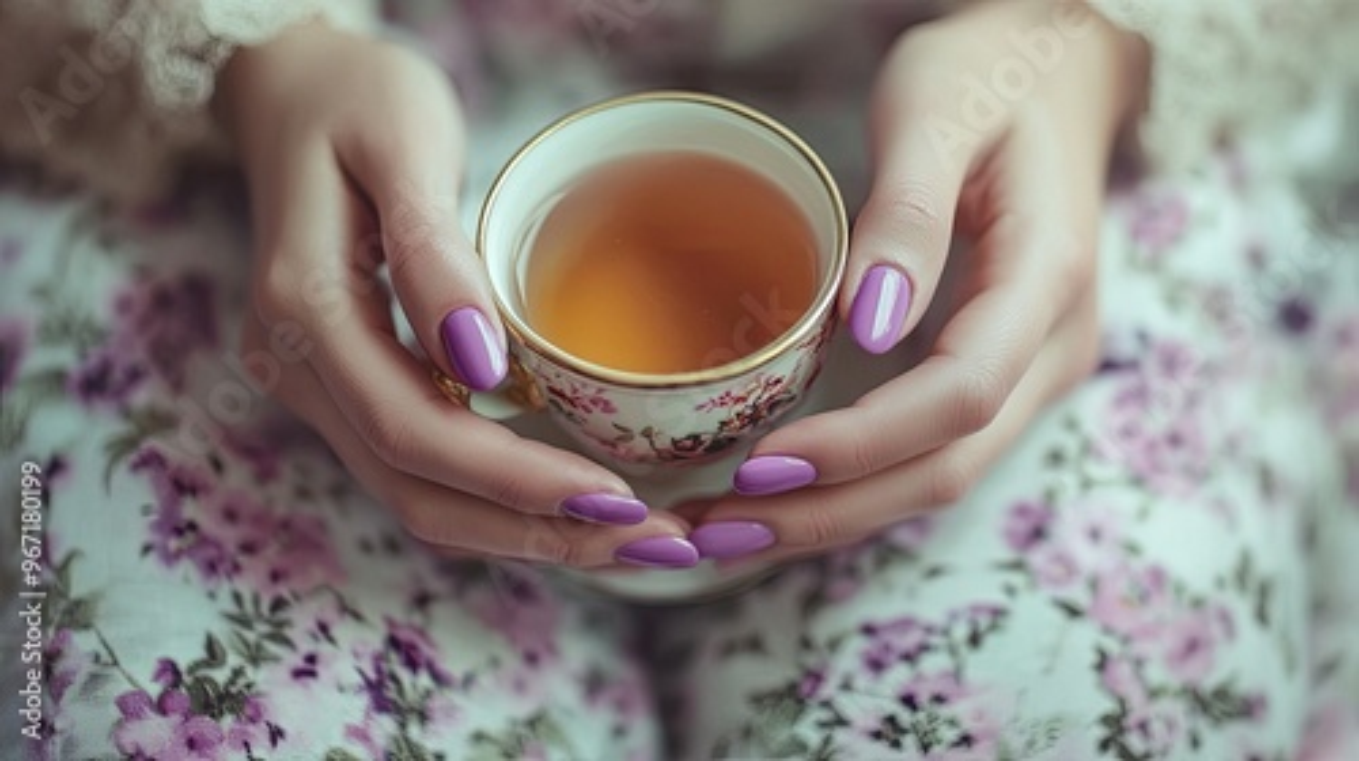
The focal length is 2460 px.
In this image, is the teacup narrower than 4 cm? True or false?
false
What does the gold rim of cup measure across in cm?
~8.3 cm
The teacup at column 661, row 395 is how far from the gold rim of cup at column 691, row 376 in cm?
~0.9 cm
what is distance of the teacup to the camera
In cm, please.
~55.0 cm
